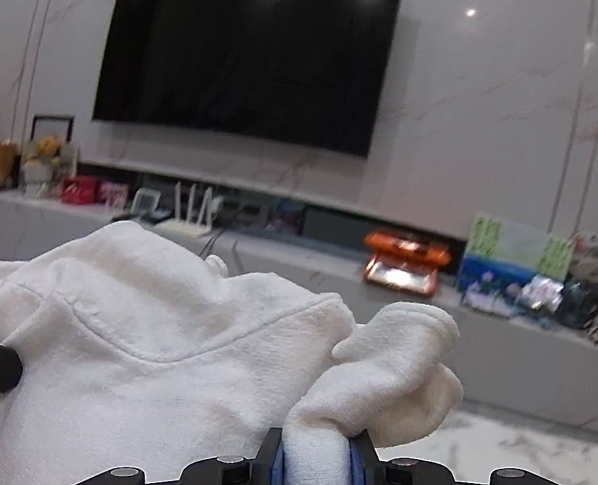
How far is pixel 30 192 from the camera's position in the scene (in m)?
2.07

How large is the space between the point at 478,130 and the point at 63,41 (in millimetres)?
1955

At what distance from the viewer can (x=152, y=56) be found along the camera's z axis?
1.84 m

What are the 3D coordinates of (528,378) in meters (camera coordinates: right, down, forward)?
(0.752, 0.427, 1.420)

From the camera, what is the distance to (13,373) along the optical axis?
6.27 inches

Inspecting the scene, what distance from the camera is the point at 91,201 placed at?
2081mm

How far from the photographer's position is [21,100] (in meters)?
2.20

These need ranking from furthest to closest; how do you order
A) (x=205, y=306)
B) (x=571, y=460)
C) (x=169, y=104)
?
(x=169, y=104) > (x=571, y=460) > (x=205, y=306)

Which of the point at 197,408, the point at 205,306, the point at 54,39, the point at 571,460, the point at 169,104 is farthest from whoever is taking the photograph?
the point at 54,39

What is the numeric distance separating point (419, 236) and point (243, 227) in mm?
673

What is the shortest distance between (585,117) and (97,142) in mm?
2020

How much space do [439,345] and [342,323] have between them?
32 mm

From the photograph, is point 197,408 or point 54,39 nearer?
point 197,408

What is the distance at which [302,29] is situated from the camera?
5.442 ft

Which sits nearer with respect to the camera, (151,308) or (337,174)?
(151,308)

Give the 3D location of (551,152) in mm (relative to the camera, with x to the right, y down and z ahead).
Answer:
(888, -352, 1556)

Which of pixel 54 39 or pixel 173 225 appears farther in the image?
pixel 54 39

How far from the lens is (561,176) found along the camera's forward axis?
1.55 meters

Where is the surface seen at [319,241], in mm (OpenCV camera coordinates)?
(76, -4, 1852)

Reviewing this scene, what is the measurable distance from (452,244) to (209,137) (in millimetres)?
1031

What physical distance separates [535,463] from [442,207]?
1.31 m

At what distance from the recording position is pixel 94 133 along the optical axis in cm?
208.1

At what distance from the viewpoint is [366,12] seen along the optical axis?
62.48 inches
